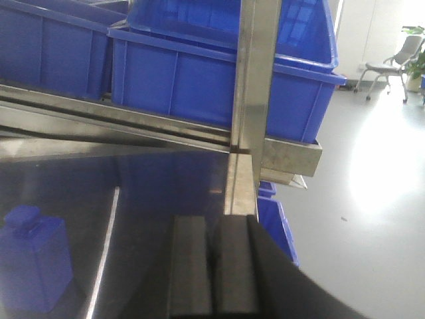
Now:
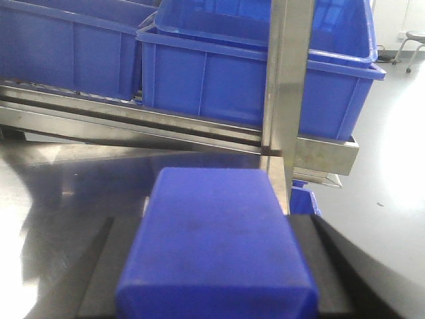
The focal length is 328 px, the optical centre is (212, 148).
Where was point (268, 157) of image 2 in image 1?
[237, 155]
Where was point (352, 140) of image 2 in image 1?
[316, 143]
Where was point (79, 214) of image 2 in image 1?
[38, 202]
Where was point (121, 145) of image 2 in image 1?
[88, 141]
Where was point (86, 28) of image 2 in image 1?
[56, 24]
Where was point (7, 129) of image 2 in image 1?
out of view
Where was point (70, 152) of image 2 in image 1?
[32, 146]
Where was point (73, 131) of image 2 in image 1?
[36, 126]
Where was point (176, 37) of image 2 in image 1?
[147, 35]
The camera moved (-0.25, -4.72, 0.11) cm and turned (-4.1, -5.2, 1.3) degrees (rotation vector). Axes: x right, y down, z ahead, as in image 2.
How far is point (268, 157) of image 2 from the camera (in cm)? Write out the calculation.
Match in image 1: (237, 155)
Lens distortion: small
Without the rotation = (237, 155) rotated by (4.1, 5.2, -1.3) degrees = (267, 131)
Shift in y = 131 - 157 = -26 px
Pixels from centre = 131 - 148 = -17 px
Depth = (focal length * move down - pixels from centre * move ahead) / shift = (328 * (-4.72) - (-17) * 0.11) / (-26) = (-1548.16 - (-1.87)) / (-26) = -1546.29 / (-26) = 59.5 cm
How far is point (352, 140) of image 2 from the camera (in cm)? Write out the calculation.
Match in image 1: (316, 143)
Lens distortion: small
Without the rotation = (316, 143) rotated by (4.1, 5.2, -1.3) degrees = (350, 116)
Shift in y = 116 - 140 = -24 px
Pixels from centre = 116 - 148 = -32 px
Depth = (focal length * move down - pixels from centre * move ahead) / shift = (328 * (-4.72) - (-32) * 0.11) / (-24) = (-1548.16 - (-3.52)) / (-24) = -1544.64 / (-24) = 64.4 cm
